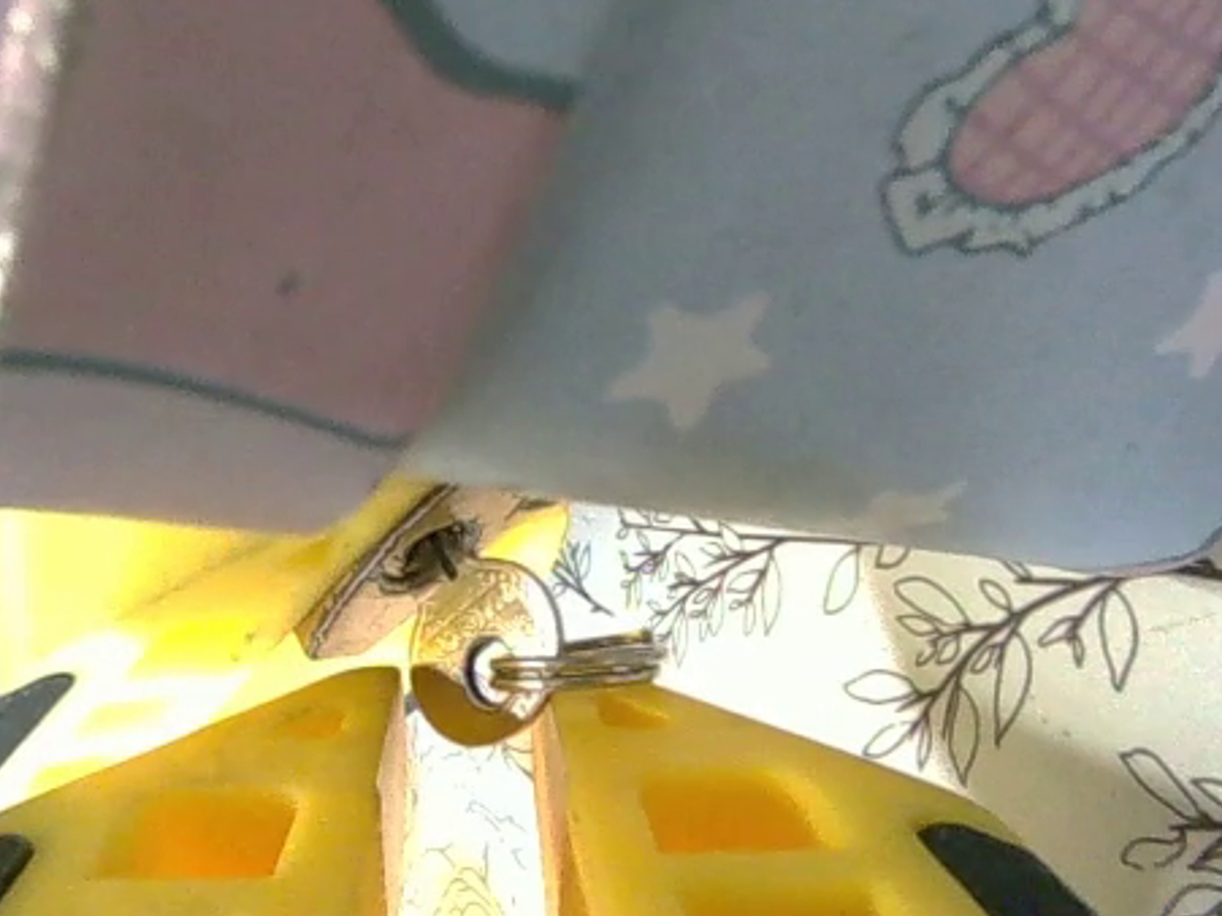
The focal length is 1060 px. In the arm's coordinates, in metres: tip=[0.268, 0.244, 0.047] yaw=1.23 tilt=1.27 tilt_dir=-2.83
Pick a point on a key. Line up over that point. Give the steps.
Key: pixel (453, 692)
Going straight down, the gripper lands at: (468, 714)
Gap right in the picture ≈ 0.008 m
Gap up in the picture ≈ 0.001 m
Picture right, in the arm's axes = (cos(yaw), sin(yaw)) = (cos(1.23), sin(1.23)) = (0.334, 0.942)
Picture up, in the arm's axes = (-sin(yaw), cos(yaw)) = (-0.942, 0.334)
Move = gap right × picture right + gap up × picture up = 0.008 × (0.334, 0.942) + 0.001 × (-0.942, 0.334) = (0.002, 0.008) m
Target = tip + move = (0.268, 0.244) + (0.002, 0.008) = (0.270, 0.252) m
Length of the move = √(0.002² + 0.008²) = 0.008 m
Lined up before moving (within 0.02 m)? 0.008 < 0.02, so yes
